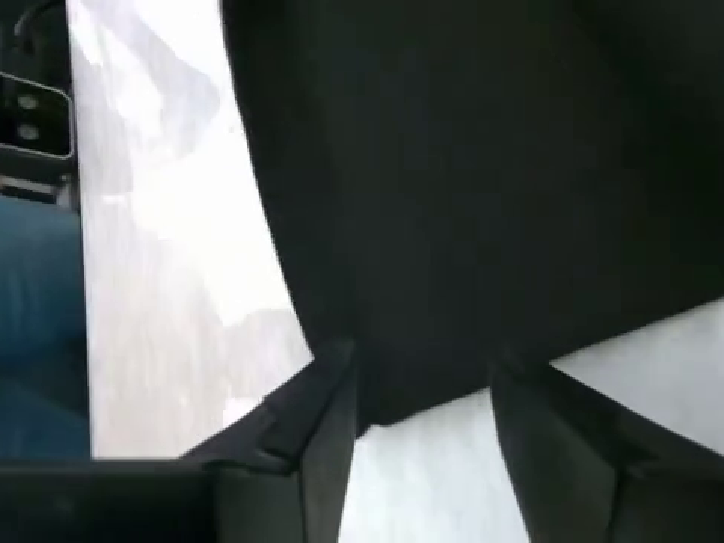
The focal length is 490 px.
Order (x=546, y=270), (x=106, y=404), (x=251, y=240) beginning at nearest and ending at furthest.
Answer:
(x=546, y=270) < (x=251, y=240) < (x=106, y=404)

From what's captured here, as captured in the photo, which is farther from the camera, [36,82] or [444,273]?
[36,82]

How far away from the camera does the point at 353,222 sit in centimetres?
16.2

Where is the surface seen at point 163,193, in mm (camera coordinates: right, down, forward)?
(-92, -36, 230)

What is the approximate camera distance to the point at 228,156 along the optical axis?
20.4cm

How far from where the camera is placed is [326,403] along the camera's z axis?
0.073 meters

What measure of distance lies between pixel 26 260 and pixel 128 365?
2.174ft

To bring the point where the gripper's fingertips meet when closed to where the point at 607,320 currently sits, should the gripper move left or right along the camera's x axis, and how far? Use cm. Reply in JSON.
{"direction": "right", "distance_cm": 4.3}

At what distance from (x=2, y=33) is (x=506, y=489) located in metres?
0.355

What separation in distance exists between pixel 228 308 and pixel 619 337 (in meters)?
0.142

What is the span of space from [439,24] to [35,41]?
0.272 m

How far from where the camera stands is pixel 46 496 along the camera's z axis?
0.036m

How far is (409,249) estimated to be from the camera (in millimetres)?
148

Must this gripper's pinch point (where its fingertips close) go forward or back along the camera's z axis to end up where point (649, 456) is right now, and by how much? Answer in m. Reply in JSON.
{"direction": "back", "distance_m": 0.050}

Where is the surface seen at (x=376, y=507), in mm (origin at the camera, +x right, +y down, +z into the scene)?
(5, 73, 150)

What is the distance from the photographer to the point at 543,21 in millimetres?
127

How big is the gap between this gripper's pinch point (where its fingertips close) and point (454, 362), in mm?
30

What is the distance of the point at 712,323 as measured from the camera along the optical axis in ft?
0.333

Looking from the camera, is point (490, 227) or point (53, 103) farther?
point (53, 103)

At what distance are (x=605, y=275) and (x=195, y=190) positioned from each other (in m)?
0.170

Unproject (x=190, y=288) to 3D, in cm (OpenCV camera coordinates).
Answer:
(-7.3, 0.7, 21.2)

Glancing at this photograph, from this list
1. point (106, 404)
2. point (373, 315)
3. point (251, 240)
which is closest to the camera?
point (373, 315)

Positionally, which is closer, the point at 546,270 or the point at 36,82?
the point at 546,270

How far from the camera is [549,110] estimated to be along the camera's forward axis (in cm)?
12.5

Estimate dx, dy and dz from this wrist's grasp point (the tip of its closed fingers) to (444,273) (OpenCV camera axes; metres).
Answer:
(0.009, -0.018, 0.032)

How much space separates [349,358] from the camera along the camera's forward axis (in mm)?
93

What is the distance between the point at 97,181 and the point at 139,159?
4.2 cm
